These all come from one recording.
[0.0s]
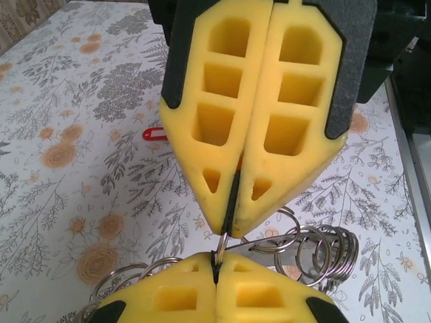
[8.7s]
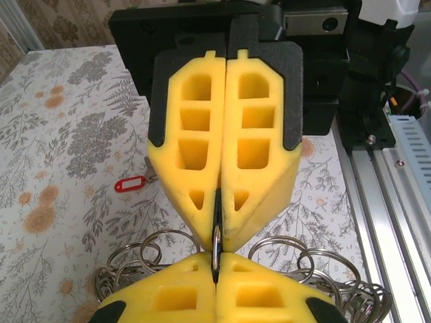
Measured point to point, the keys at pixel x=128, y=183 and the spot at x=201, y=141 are 36.3 centimeters apart.
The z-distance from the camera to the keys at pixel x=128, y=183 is 43.2 centimeters.
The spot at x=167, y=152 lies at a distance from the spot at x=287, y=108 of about 4.1 centimeters.
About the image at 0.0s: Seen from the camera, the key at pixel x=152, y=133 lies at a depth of 39.6 centimeters.
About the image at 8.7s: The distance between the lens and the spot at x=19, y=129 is 54.3 centimeters.
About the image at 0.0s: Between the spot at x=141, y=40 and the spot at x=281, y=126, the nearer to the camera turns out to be the spot at x=281, y=126.
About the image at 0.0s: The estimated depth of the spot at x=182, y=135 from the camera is 7.9 centimeters.
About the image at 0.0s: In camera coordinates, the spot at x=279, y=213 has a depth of 31.0 centimeters.
